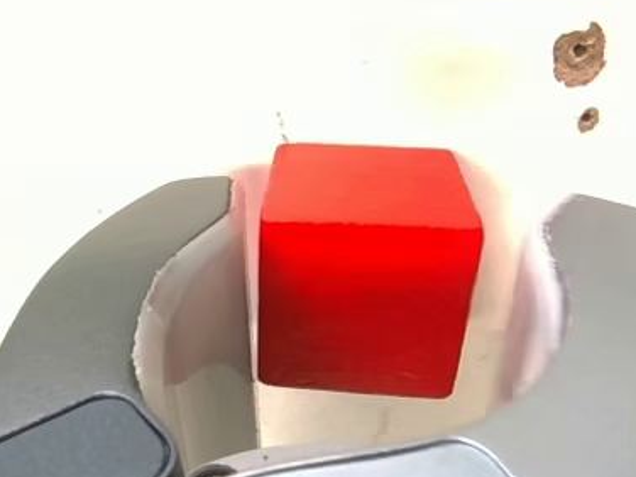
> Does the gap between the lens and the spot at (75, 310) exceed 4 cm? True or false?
True.
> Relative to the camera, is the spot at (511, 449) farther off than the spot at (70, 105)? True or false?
False.
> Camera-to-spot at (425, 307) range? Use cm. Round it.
Close to 13 cm.
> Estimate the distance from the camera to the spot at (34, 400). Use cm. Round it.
I'd say 7 cm.
